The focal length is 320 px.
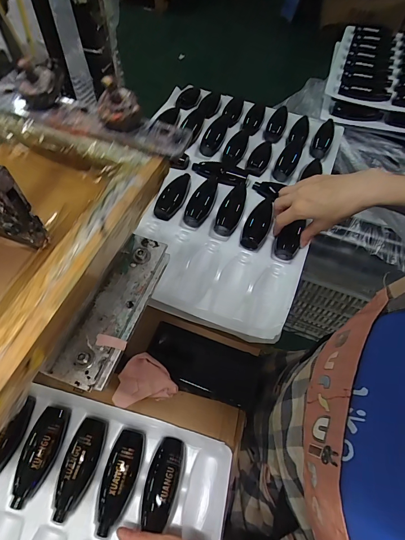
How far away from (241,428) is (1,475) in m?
0.291

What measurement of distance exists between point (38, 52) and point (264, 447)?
2.458 feet

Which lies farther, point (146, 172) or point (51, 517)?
point (51, 517)

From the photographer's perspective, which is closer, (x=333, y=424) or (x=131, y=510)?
(x=333, y=424)

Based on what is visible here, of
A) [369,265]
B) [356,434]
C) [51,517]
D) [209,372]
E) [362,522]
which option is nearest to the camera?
[362,522]

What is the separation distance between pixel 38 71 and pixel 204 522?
476 millimetres

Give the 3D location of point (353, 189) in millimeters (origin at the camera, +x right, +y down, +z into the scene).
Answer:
(189, -101, 397)

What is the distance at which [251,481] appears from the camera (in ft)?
1.730

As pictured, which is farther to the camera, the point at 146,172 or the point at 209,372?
the point at 209,372

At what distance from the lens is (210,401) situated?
43.7cm

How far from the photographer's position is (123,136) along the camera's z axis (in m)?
0.238

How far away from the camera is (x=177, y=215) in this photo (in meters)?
0.515

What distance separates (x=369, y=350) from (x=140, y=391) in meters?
0.284

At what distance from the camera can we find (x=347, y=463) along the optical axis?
238 millimetres

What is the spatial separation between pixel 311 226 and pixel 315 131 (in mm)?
353

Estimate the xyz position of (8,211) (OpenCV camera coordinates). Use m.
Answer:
(-0.105, -0.032, 0.171)

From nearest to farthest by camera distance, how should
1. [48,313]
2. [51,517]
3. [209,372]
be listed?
[48,313] → [51,517] → [209,372]

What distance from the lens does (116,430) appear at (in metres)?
0.392

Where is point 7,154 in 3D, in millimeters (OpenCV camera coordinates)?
(-154, -91, 251)

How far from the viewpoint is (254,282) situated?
18.23 inches

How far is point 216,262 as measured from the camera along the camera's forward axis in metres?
0.477

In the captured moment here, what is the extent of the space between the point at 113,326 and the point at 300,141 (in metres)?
0.581

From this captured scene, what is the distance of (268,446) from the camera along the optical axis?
44.9 cm
